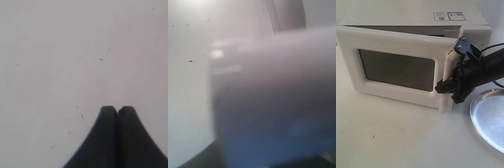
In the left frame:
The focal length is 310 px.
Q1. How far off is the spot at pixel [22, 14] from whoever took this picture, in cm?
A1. 46.2 cm

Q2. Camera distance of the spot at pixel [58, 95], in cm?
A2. 33.3 cm

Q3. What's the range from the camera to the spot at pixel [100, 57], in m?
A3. 0.353 m

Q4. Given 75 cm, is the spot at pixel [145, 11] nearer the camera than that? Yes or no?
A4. yes

